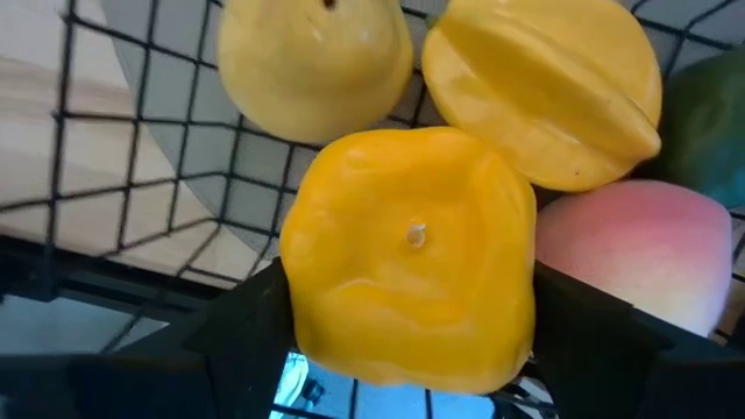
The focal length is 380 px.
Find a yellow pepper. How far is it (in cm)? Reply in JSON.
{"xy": [406, 274], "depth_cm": 9.2}
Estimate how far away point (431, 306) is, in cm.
8.8
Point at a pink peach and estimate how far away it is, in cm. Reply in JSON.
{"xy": [634, 256], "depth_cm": 13.0}
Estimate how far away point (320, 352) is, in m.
0.09
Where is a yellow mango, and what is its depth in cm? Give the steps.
Pixel: (541, 86)
Edges: (431, 96), (660, 96)
Size in pixels = 660 - 431 = 229 px
Real size: about 8.6 cm
Depth = focal length * real size / size in pixels = 380 * 8.6 / 229 = 14.3 cm
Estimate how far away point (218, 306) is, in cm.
7.1
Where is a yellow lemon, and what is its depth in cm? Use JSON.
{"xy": [314, 58], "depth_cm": 11.6}
